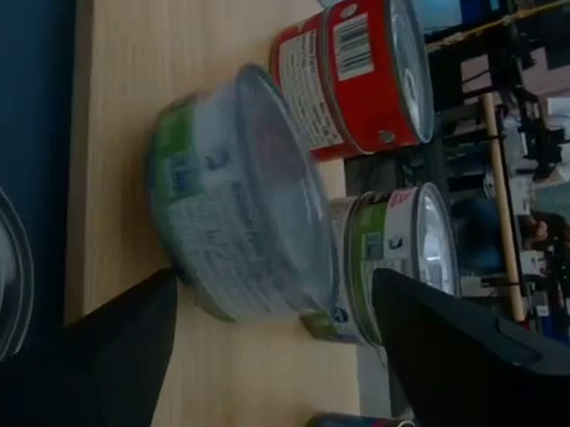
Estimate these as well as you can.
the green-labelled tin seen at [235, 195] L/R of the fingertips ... left
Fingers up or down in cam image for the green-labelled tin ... up
